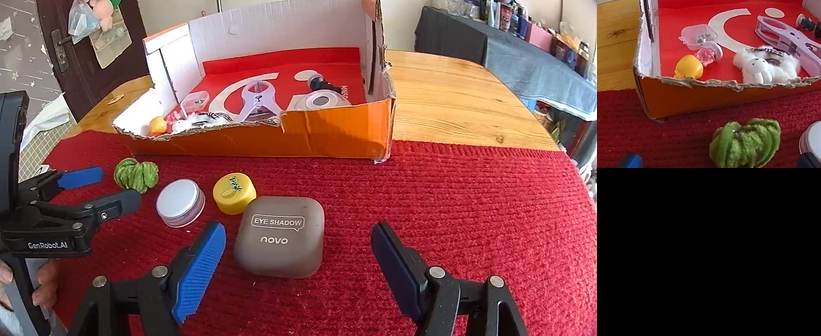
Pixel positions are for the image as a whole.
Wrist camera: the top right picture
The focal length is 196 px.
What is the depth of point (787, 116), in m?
0.147
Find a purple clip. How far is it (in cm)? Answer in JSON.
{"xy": [793, 40], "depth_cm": 18.4}
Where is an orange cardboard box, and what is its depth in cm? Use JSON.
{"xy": [783, 85], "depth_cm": 11.3}
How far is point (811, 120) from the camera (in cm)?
14.6
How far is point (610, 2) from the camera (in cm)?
31.9
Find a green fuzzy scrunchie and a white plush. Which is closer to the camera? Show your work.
Green fuzzy scrunchie: at (746, 147), depth ≈ 10.3 cm
White plush: at (764, 66), depth ≈ 14.3 cm
Depths: 10.3 < 14.3
Closer: green fuzzy scrunchie
